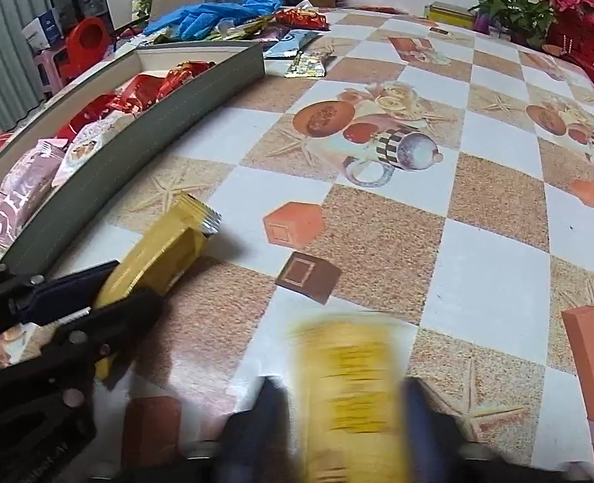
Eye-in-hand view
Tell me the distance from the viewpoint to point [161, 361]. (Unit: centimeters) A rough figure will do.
13cm
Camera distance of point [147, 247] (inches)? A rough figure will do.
6in
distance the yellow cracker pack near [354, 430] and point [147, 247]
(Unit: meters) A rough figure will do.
0.11m
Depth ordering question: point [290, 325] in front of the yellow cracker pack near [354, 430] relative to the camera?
No
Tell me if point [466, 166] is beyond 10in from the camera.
No
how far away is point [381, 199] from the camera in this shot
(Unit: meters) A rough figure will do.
0.18m
